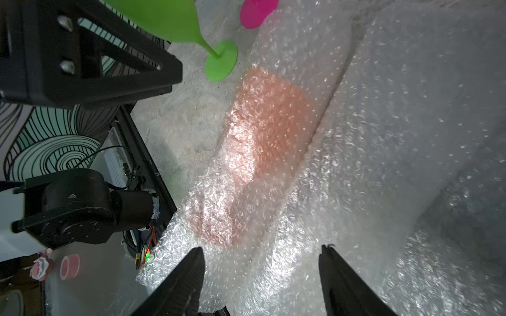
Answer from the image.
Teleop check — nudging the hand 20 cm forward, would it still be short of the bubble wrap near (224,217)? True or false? false
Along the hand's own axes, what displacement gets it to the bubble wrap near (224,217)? left by 3.6 cm, down by 5.0 cm, forward by 7.8 cm
